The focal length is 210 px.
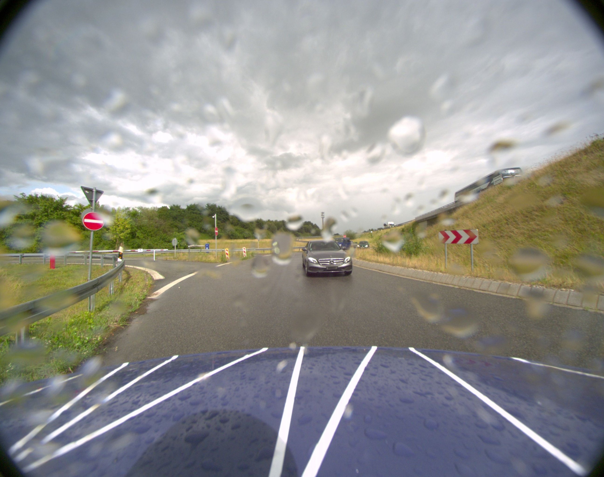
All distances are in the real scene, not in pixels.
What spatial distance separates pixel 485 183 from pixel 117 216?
52.3m

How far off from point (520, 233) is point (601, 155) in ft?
20.9

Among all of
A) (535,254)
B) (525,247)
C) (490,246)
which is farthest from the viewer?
(490,246)

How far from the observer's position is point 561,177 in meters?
11.1

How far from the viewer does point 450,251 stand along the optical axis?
37.7 ft

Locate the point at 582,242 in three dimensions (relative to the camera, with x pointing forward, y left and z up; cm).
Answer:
(736, -970, -4)

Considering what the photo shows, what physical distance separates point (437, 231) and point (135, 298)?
67.6ft

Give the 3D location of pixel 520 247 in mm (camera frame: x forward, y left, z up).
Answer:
(8459, -8661, -273)

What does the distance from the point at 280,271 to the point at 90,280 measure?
8067 millimetres

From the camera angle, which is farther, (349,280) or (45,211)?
(45,211)

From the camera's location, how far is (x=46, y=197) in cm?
3598

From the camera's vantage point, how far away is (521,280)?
619 centimetres

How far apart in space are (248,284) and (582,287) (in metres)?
9.12

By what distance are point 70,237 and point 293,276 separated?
125 ft

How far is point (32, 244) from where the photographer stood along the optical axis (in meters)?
27.6

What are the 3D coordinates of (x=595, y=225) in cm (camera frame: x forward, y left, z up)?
(761, -1050, 55)

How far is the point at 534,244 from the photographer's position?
8.33m

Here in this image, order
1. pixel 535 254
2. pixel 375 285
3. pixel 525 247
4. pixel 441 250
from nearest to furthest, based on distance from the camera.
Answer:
pixel 375 285 < pixel 535 254 < pixel 525 247 < pixel 441 250

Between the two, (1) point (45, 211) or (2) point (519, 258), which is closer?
(2) point (519, 258)

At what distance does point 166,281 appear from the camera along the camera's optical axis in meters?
8.51

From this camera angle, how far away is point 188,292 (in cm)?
688

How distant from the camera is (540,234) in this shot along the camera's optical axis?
28.5ft

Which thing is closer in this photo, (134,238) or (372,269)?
(372,269)
